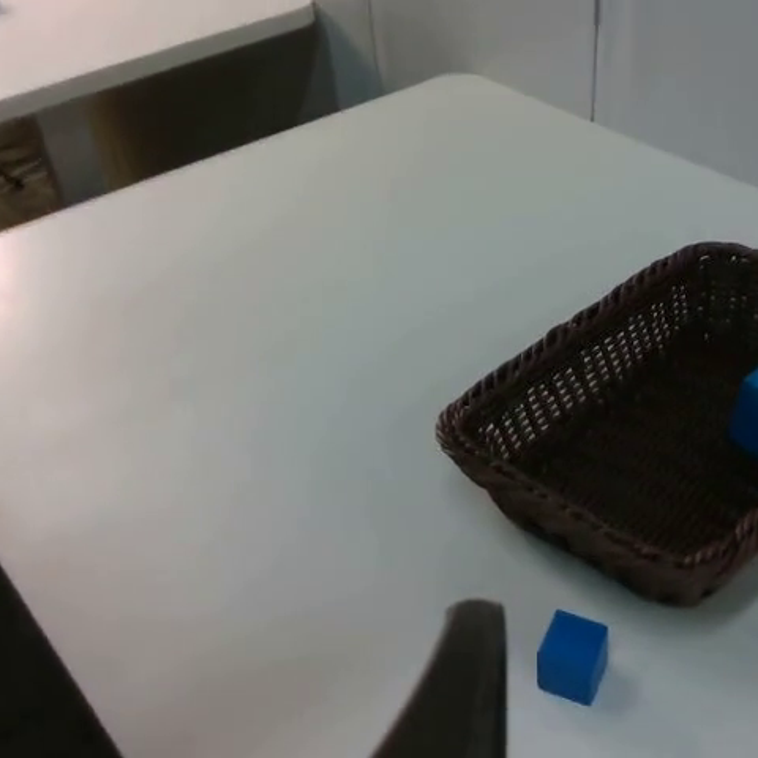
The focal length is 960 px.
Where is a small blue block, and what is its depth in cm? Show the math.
Position in the image: (572, 657)
Edges: (559, 697), (585, 618)
Size in the image = √((585 − 559)² + (697 − 618)²) = 83 px
Actual size ≈ 4.1 cm
Depth = focal length × actual size ÷ size in the image = 960 × 4.1 ÷ 83 = 47.4 cm
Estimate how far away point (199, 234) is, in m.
0.862
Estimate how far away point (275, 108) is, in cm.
145.0
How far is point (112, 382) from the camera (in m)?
0.696
